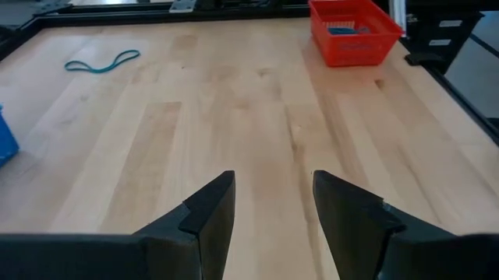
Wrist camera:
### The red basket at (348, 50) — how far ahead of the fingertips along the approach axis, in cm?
30.2

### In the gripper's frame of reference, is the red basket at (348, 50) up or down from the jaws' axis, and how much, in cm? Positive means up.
5.7

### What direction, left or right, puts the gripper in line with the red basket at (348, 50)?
right

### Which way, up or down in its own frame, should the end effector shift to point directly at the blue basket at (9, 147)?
down

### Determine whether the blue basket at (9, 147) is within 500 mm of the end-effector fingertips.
yes

